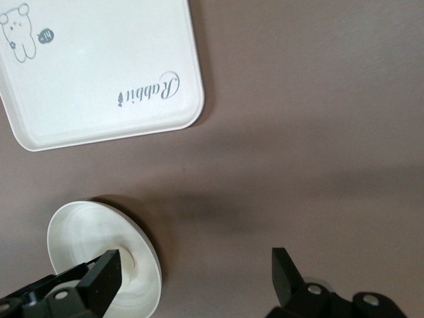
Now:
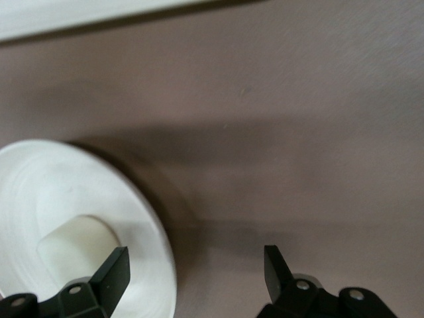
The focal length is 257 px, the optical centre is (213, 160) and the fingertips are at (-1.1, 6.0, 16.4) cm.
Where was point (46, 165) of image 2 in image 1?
[83, 212]
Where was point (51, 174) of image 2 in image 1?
[87, 217]
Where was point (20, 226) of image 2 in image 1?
[73, 247]
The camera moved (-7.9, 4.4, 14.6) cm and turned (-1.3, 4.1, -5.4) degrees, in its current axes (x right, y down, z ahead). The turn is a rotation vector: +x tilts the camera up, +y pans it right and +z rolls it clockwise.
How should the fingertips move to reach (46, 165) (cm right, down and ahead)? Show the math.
Match in image 1: (83, 212)
Lens distortion: small
With the camera's turn undone = (83, 212) rotated by (1.3, -4.1, 5.4) degrees = (55, 194)
Disparity in y = 194 - 165 = 29 px
Pixels from centre = 194 - 160 = 34 px
Depth = (focal length × move down - pixels from centre × move ahead) / disparity = (257 × 4.4 - 34 × 14.6) / 29 = (1130.8 - 496.4) / 29 = 634.4 / 29 = 21.9 cm
Right of the camera ≈ -14.4 cm
Down from the camera ≈ 0.5 cm
From the fingertips = (right, down, depth) - fingertips = (-14.4, 0.5, 21.9) - (-1.1, 6.0, 16.4) = (-13.3, -5.5, 5.5) cm
Would the fingertips close on that exact spot? no
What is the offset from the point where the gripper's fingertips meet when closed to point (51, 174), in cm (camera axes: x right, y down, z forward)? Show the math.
Match in image 1: (87, 217)
Lens distortion: small
With the camera's turn undone = (87, 217) rotated by (1.3, -4.1, 5.4) degrees = (59, 200)
Disparity in y = 200 - 174 = 26 px
Pixels from centre = 200 - 160 = 40 px
Depth = (focal length × move down - pixels from centre × move ahead) / disparity = (257 × 4.4 - 40 × 14.6) / 26 = (1130.8 - 584) / 26 = 546.8 / 26 = 21.0 cm
Right of the camera ≈ -13.4 cm
Down from the camera ≈ 1.2 cm
From the fingertips = (right, down, depth) - fingertips = (-13.4, 1.2, 21.0) - (-1.1, 6.0, 16.4) = (-12.3, -4.8, 4.6) cm
Would the fingertips close on that exact spot? no
